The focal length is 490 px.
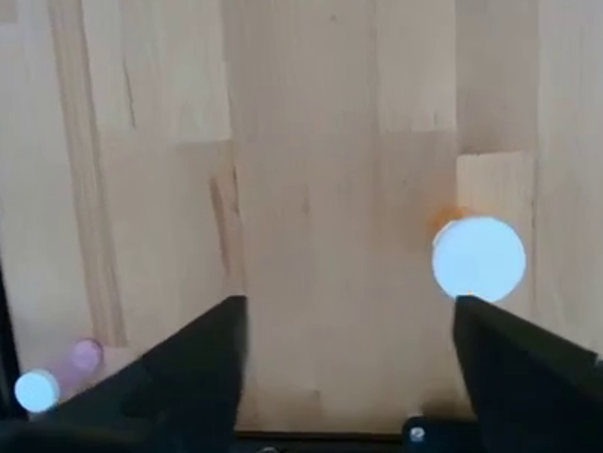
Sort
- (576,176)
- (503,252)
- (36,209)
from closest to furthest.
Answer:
(503,252) < (576,176) < (36,209)

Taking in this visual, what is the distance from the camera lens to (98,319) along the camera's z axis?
359mm

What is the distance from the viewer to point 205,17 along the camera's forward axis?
307 mm

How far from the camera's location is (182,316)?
13.65 inches

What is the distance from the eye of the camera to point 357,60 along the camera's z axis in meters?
0.296

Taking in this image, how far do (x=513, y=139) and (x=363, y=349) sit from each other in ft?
0.544

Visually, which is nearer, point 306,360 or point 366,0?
point 366,0

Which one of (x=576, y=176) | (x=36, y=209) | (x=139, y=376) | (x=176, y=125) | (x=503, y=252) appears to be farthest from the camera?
(x=36, y=209)

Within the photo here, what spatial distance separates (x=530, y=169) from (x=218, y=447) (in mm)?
269

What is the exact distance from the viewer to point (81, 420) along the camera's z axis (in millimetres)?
57

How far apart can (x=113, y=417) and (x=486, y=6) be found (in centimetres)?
29.8

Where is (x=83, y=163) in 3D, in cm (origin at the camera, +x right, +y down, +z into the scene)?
(-15.2, -4.4, 33.9)

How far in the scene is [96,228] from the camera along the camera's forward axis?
346mm

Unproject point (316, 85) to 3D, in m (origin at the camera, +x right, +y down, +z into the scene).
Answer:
(0.009, -0.088, 0.303)

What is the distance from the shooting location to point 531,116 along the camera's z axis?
286 mm

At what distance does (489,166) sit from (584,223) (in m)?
0.067

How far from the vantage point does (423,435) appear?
30.3cm

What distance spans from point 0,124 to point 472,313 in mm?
362

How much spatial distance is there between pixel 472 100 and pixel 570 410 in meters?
0.255

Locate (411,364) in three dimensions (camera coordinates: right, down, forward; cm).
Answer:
(7.4, 9.3, 32.5)

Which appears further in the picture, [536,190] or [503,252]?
[536,190]

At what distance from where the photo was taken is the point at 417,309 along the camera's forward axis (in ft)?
1.043

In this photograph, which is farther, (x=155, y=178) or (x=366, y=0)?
(x=155, y=178)
